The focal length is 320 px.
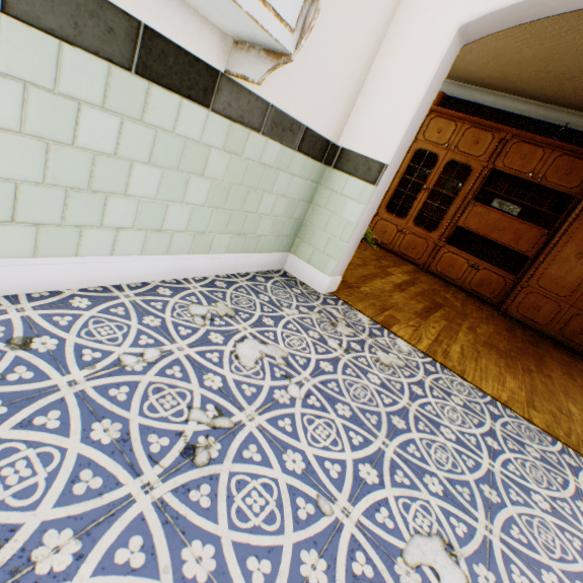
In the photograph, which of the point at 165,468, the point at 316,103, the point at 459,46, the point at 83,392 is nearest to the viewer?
the point at 165,468

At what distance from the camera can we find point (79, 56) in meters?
1.06

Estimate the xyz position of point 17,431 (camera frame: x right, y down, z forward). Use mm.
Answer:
(-742, 379, 853)

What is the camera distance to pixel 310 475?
3.72ft

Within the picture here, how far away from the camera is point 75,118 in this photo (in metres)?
1.14

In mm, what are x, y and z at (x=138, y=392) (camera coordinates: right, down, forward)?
(-540, 357, 1126)

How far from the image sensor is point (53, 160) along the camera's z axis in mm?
1153

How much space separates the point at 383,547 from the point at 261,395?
0.64 meters

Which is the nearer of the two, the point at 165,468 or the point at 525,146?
the point at 165,468

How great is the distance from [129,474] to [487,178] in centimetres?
663

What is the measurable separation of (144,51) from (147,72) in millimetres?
69

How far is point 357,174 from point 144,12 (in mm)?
1741

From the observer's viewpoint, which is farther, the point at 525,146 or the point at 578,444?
the point at 525,146

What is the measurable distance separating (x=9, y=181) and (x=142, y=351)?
76 cm

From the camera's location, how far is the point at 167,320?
1.56 metres

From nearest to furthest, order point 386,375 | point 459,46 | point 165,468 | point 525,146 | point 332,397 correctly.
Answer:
point 165,468 < point 332,397 < point 386,375 < point 459,46 < point 525,146

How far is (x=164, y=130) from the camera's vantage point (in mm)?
1420

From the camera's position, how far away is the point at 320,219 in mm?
2732

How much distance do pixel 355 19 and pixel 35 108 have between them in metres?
1.89

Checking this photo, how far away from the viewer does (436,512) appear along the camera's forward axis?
48.3 inches

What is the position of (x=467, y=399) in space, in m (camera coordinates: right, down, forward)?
(1.14, 0.70, 2.16)

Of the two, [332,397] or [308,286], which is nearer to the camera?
[332,397]

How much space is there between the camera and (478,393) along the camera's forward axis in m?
2.31
